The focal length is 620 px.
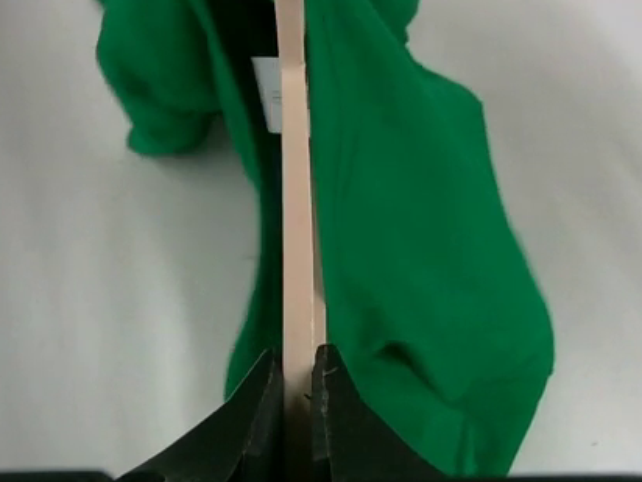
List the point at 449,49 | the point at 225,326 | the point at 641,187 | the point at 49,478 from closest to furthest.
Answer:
the point at 49,478
the point at 225,326
the point at 641,187
the point at 449,49

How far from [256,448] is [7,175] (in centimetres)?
40.6

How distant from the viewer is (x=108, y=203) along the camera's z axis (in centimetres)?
42.3

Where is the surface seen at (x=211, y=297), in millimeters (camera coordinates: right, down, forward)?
(-71, 37, 398)

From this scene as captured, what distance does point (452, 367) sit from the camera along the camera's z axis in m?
0.35

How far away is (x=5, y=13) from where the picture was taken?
49.6cm

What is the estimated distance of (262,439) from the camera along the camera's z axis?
0.09m

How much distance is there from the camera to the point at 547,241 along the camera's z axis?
0.45 m

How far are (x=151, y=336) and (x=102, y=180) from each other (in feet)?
0.40

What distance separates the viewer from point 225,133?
46.3 cm

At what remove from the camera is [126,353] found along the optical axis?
0.37 meters

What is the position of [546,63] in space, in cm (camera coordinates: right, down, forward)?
(19.4, -15.2, 53.6)

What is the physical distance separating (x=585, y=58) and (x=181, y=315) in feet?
1.35

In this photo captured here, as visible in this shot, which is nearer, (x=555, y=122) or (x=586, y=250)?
(x=586, y=250)

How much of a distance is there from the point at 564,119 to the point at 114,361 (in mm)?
392

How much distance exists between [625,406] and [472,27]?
339 millimetres

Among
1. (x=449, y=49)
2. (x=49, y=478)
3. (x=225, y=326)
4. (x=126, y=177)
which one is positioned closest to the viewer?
(x=49, y=478)

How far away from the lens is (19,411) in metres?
0.35

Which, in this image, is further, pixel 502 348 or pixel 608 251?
pixel 608 251

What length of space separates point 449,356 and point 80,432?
21.7 centimetres

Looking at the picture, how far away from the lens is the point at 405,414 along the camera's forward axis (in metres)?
0.34

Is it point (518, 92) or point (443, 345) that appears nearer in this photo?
point (443, 345)

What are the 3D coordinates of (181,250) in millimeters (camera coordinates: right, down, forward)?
(-93, 7, 412)
